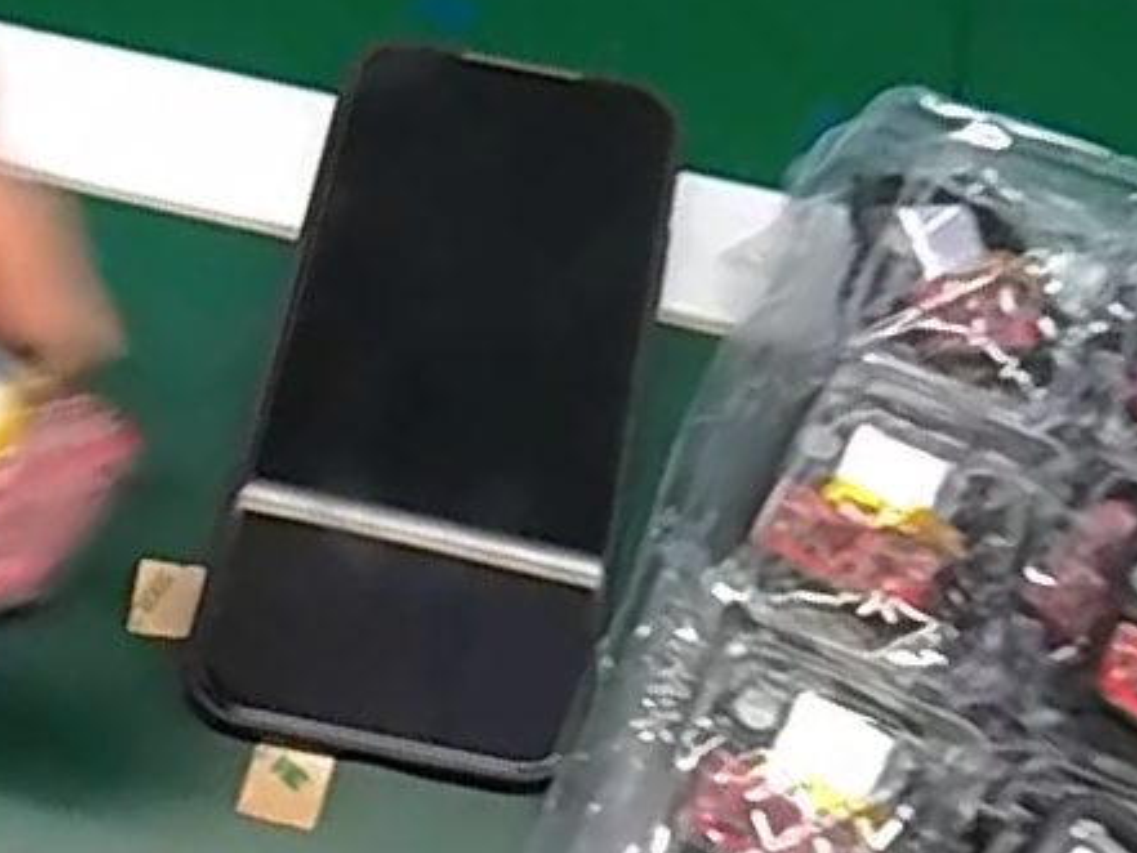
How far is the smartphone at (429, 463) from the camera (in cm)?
32.0
